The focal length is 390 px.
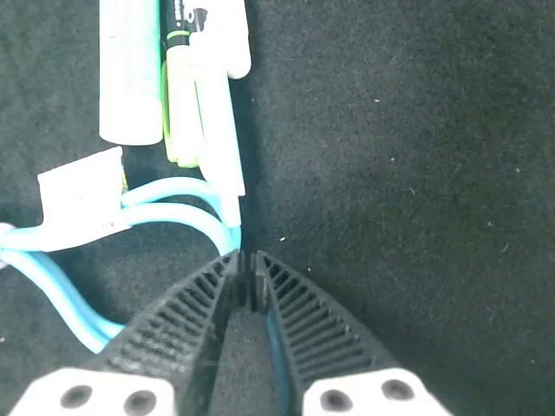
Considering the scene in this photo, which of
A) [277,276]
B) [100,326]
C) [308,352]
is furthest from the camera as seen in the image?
[100,326]

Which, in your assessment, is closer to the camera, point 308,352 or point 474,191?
point 308,352

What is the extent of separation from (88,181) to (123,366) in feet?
0.25

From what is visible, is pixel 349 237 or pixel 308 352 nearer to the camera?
pixel 308 352

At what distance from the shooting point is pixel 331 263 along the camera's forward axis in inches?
5.50

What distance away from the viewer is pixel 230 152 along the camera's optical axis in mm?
134

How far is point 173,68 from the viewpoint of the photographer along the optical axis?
0.14 m

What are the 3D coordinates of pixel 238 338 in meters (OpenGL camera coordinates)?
(-0.012, -0.048, -0.139)

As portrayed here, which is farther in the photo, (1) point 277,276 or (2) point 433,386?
(2) point 433,386

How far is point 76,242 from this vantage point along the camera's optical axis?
130 millimetres

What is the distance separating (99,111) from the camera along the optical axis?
145 mm

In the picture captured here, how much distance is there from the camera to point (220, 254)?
135mm

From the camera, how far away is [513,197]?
0.14 metres

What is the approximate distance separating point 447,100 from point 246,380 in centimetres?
12.3

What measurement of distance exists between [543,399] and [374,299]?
6.7 centimetres

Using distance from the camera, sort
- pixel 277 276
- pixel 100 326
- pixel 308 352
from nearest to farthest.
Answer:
pixel 308 352 < pixel 277 276 < pixel 100 326

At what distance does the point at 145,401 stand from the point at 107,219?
7.3 centimetres

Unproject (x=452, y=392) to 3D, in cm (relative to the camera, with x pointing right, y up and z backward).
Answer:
(6.2, -6.5, -13.6)

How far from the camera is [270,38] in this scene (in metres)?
0.14

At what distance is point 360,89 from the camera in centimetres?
14.3

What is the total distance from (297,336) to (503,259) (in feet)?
0.29

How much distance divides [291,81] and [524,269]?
0.11 meters

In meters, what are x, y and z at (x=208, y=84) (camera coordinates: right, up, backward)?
(-0.022, 0.041, -0.134)
